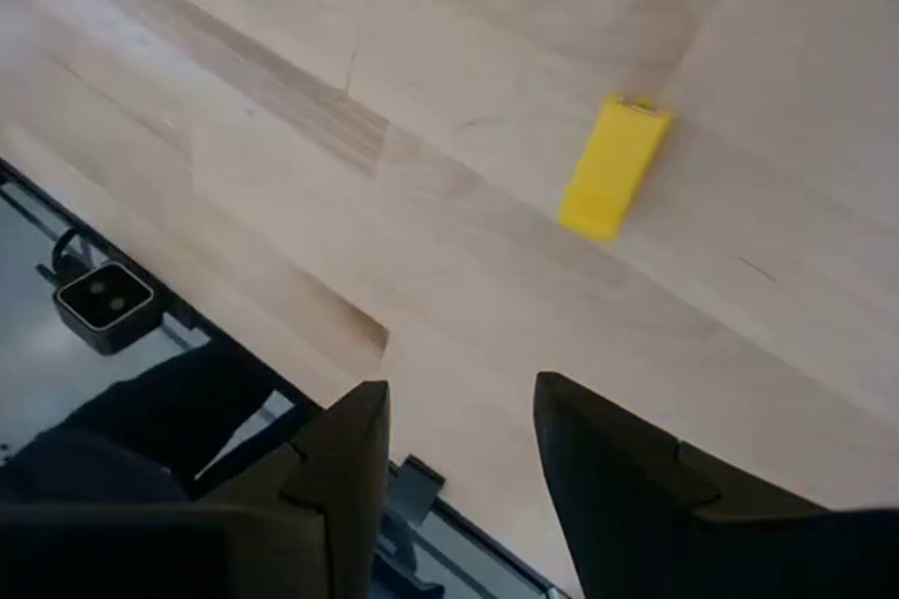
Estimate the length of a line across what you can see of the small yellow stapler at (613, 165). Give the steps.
Physical size ≈ 1.8 cm
Opposite edges: (584, 151), (643, 180)
Size in the image = √((643 - 584)² + (180 - 151)²) = 66 px
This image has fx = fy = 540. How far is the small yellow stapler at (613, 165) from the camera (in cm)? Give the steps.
Distance from the camera = focal length · physical size / size in the image = 540 · 1.8 / 66 = 14.7 cm
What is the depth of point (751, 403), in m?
0.180
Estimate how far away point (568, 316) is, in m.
0.203
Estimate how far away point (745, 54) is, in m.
0.133
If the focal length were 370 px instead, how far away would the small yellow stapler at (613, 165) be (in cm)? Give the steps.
Distance from the camera = focal length · physical size / size in the image = 370 · 1.8 / 66 = 10.1 cm
